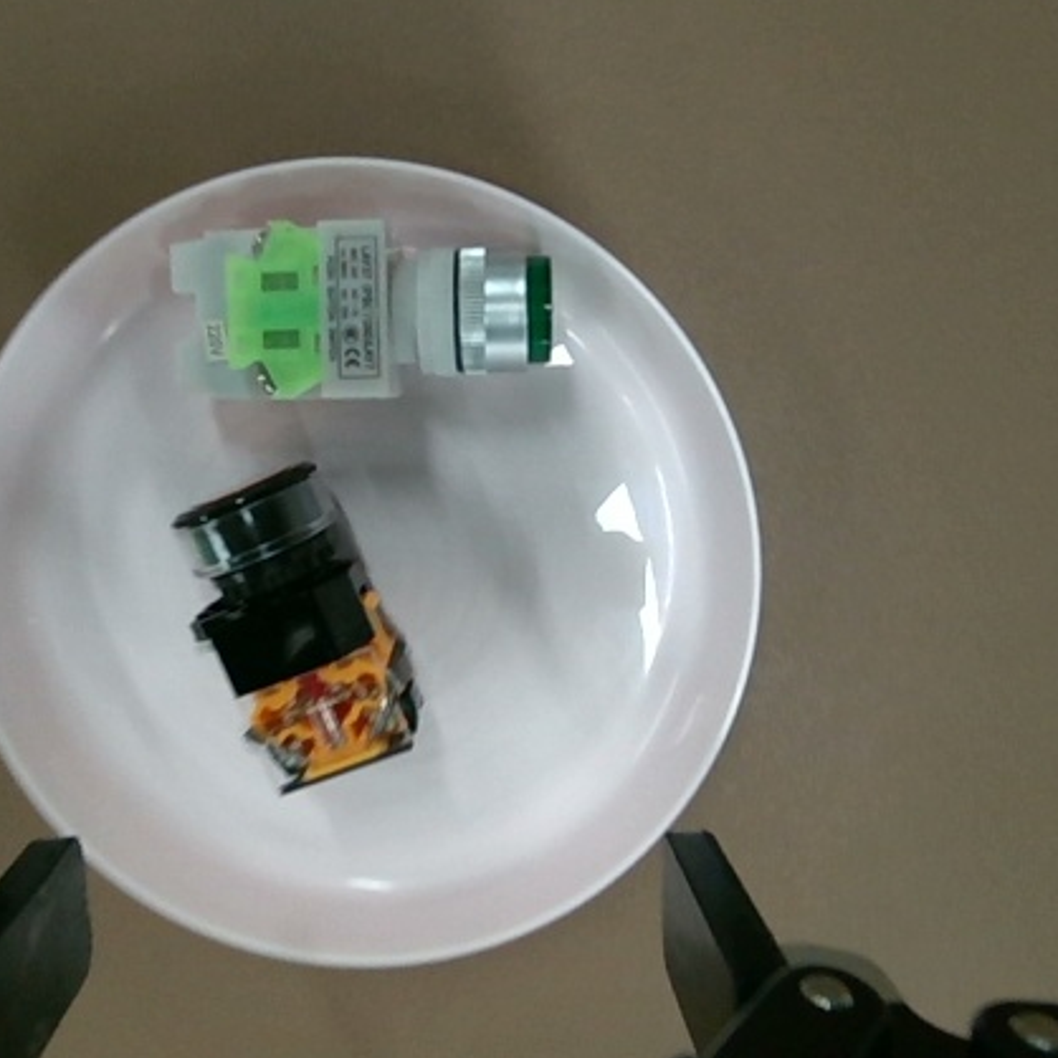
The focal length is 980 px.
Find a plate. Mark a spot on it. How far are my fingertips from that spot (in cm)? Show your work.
Where the fingertips would meet: at (374, 851), depth ≈ 16.4 cm
Plate: at (553, 517), depth ≈ 22.9 cm
Ahead = object depth − fingertip depth = 22.9 − 16.4 = 6.5 cm
Right of the fingertips ≈ 3.7 cm
Down from the fingertips ≈ -5.4 cm
Straight-line distance = √(ahead² + right² + down²) = √(6.5² + 3.7² + (-5.4)²) = 9.2 cm
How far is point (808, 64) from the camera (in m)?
0.218
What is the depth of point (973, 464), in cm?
22.5
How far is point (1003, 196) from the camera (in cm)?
21.8
